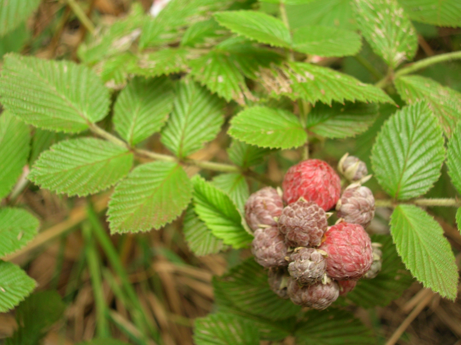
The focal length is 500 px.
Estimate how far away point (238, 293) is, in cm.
12.6
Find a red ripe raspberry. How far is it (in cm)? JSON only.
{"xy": [312, 183], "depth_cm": 10.5}
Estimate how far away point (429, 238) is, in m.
0.106
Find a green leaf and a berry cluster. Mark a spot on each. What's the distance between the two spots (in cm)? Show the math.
Green leaf: pixel (319, 85), depth: about 11.8 cm
Berry cluster: pixel (310, 235), depth: about 9.8 cm
Gap across the image: about 3.4 cm
Depth gap = 11.8 - 9.8 = 2.0 cm
Straight-line distance = sqrt(gap across the image^2 + depth gap^2) = sqrt(3.4^2 + 2.0^2) = 3.9 cm
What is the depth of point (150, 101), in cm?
13.0
